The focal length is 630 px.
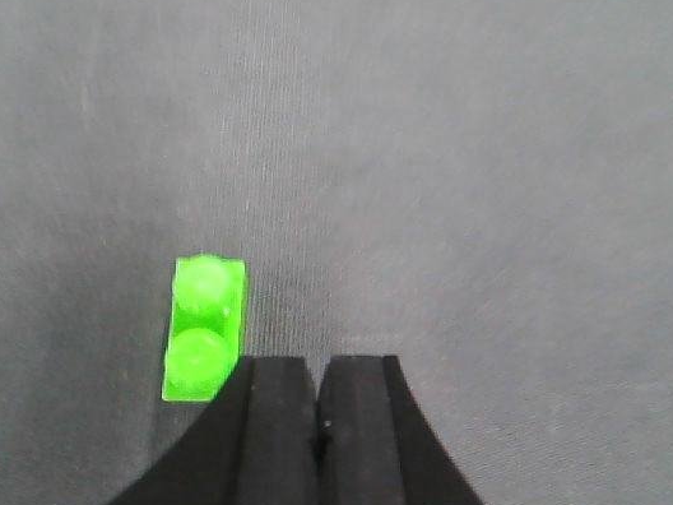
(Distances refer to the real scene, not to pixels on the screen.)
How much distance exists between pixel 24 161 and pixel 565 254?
0.298m

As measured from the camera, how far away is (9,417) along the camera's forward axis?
300 millimetres

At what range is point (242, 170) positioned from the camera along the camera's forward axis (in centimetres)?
34.3

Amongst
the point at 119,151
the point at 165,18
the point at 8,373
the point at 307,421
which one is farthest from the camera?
the point at 165,18

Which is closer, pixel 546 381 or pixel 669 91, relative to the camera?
pixel 546 381

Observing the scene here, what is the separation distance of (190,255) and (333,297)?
78 mm

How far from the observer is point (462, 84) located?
371 millimetres

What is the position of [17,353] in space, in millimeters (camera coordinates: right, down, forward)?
(-158, 50, 308)

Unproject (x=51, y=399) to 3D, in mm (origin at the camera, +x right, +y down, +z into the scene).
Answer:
(-138, 71, 303)

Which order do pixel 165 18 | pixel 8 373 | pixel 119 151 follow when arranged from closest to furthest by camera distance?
pixel 8 373, pixel 119 151, pixel 165 18

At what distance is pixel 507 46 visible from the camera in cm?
38.2

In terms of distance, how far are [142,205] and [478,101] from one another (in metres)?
0.201

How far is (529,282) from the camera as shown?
34.0 centimetres

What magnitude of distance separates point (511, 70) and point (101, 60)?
0.242 metres

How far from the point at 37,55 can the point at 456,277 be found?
0.269m

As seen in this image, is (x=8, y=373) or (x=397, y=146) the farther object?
(x=397, y=146)

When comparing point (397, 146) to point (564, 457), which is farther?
point (397, 146)

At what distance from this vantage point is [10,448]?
0.296m

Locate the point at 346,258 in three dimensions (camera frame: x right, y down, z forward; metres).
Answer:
(0.005, 0.003, 0.334)

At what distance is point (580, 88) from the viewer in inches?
14.90

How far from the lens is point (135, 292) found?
0.321m

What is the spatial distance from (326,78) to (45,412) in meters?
0.232

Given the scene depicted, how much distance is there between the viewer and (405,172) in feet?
1.151
